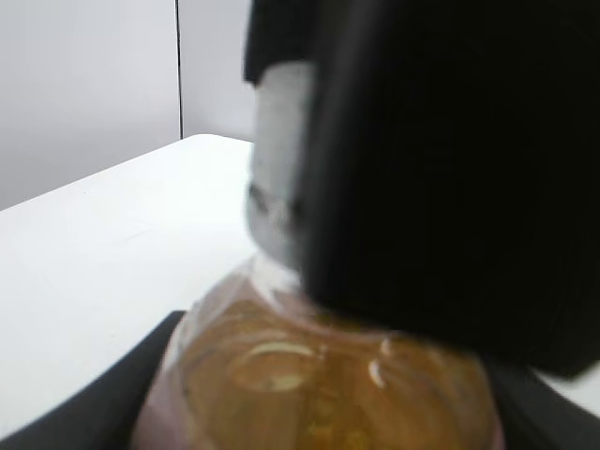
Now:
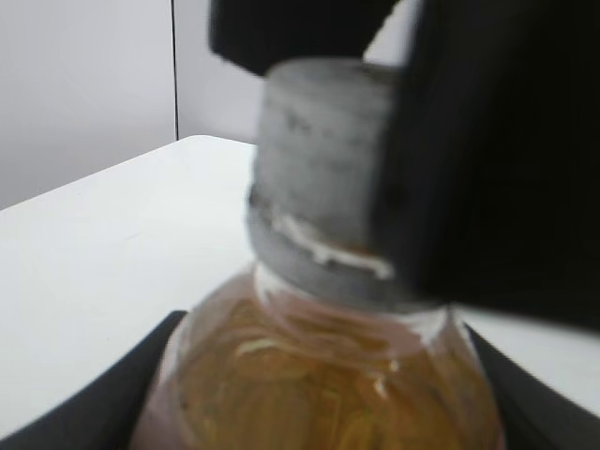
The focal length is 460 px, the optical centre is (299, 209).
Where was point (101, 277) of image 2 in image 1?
[103, 274]
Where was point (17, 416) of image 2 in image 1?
[18, 412]
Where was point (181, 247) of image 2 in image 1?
[183, 246]
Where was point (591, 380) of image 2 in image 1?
[592, 381]
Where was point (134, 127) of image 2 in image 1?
[138, 126]
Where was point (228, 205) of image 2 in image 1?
[230, 204]
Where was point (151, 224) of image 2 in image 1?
[154, 222]
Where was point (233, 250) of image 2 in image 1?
[235, 249]
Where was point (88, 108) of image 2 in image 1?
[92, 106]
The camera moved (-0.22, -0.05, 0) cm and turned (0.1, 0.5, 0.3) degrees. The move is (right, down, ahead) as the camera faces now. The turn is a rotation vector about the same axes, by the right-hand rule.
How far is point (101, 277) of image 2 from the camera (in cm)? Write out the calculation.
Match in image 1: (103, 274)
Lens distortion: small
Corrected for the turn = (103, 274) rotated by (-0.1, -0.5, -0.3) degrees = (99, 276)
Shift in x = 99 − 101 = -2 px, too small to triangulate
Depth ≈ 38.4 cm
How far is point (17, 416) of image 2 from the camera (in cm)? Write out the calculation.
Match in image 1: (18, 412)
Lens distortion: small
Corrected for the turn = (18, 412) rotated by (-0.1, -0.5, -0.3) degrees = (13, 416)
Shift in x = 13 − 17 = -4 px, too small to triangulate
Depth ≈ 25.2 cm
